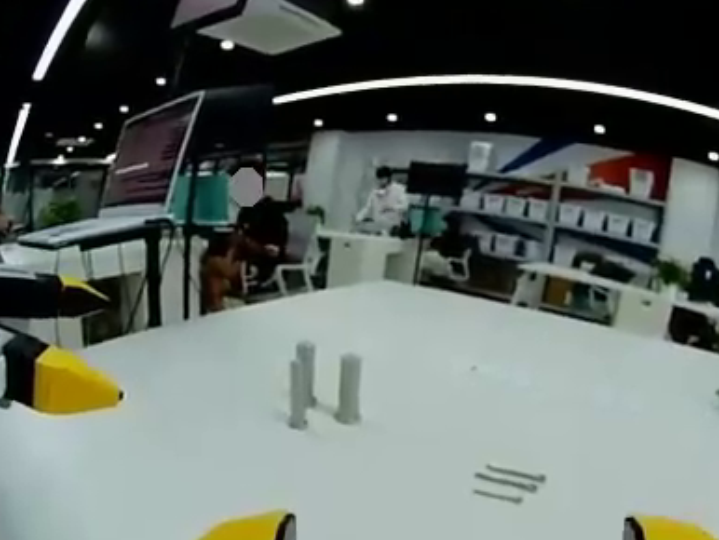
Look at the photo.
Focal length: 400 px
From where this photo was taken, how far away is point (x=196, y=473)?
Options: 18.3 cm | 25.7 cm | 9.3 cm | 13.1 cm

25.7 cm

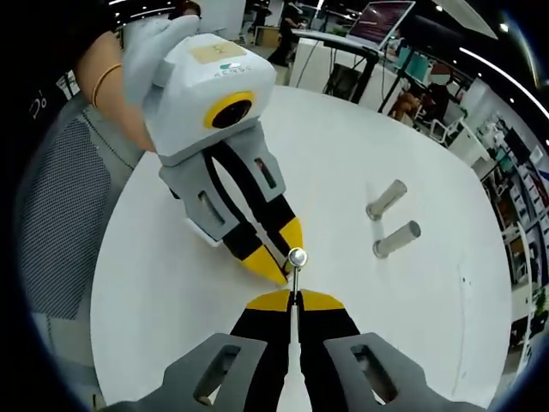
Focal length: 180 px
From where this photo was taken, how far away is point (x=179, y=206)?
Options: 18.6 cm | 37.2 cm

18.6 cm

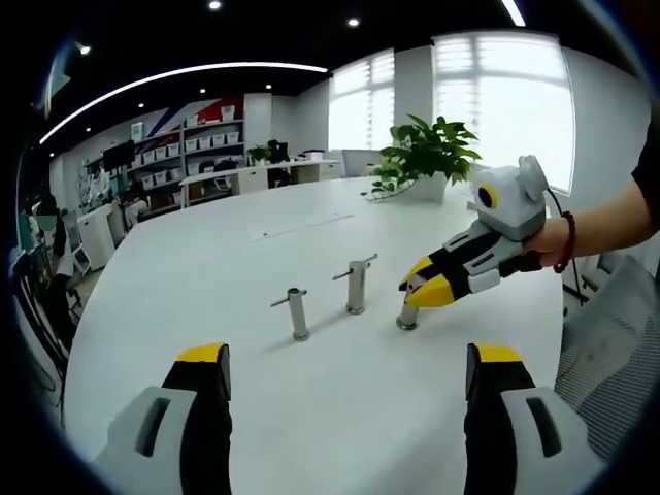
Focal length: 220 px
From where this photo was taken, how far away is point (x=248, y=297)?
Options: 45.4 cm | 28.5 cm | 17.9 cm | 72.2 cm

28.5 cm

